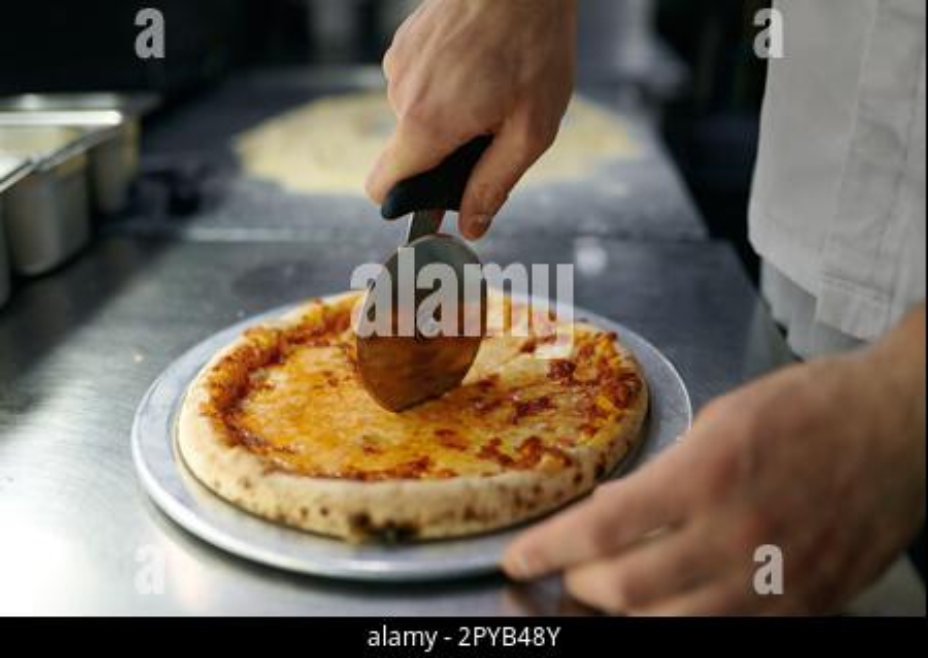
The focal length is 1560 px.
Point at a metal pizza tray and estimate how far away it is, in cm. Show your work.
Pixel: (335, 551)
Edges: (149, 494), (689, 423)
Apparent span = √((689 - 149)² + (494 - 423)²) = 545 px
True span ≈ 30.5 cm
Depth = focal length × true span / apparent span = 1560 × 30.5 / 545 = 87.3 cm
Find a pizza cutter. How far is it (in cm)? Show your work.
Pixel: (413, 285)
Edges: (403, 409), (460, 147)
Apparent span = √((460 - 403)² + (409 - 147)²) = 268 px
True span ≈ 16.6 cm
Depth = focal length × true span / apparent span = 1560 × 16.6 / 268 = 96.6 cm
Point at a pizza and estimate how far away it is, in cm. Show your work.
Pixel: (415, 454)
Edges: (180, 434), (642, 421)
Apparent span = √((642 - 180)² + (434 - 421)²) = 462 px
True span ≈ 27.8 cm
Depth = focal length × true span / apparent span = 1560 × 27.8 / 462 = 93.9 cm
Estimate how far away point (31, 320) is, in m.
1.151
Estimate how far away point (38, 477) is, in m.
0.940
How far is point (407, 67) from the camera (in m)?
1.016
